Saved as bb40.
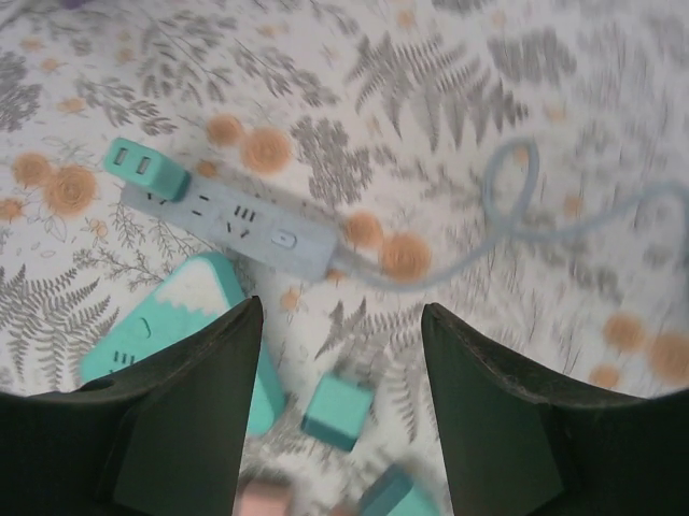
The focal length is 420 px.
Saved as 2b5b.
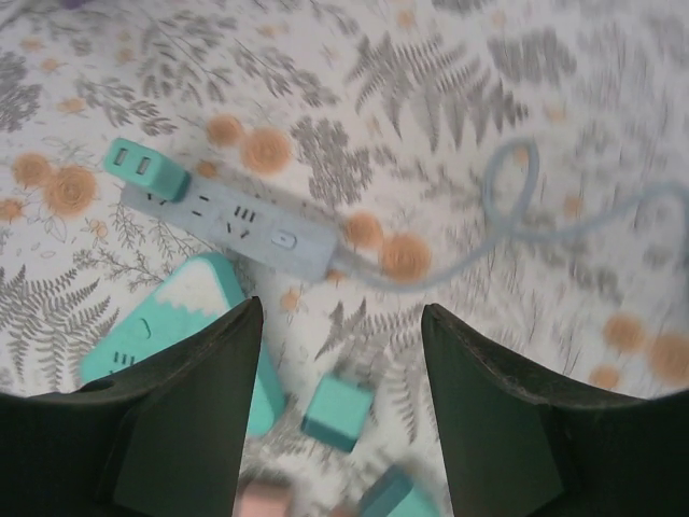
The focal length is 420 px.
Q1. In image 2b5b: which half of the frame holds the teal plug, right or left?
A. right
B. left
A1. B. left

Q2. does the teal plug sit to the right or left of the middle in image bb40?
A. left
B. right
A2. A. left

